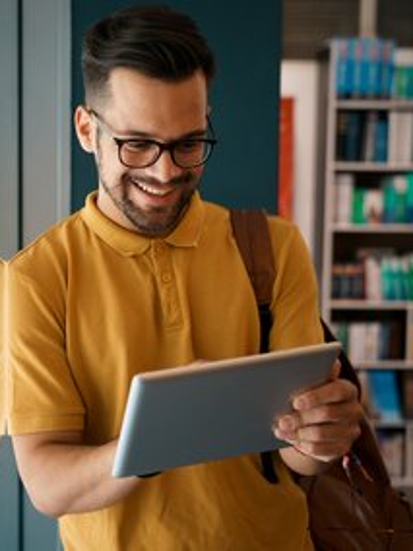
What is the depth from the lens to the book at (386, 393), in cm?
534.4
